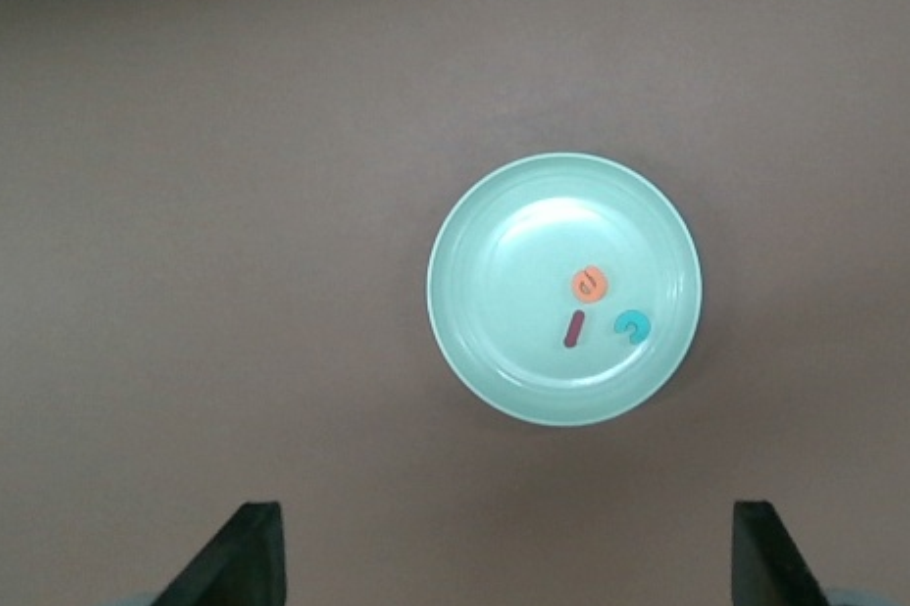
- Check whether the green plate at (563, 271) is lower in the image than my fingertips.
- no
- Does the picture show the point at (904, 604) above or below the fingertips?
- below
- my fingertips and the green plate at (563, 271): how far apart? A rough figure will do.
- approx 16 in
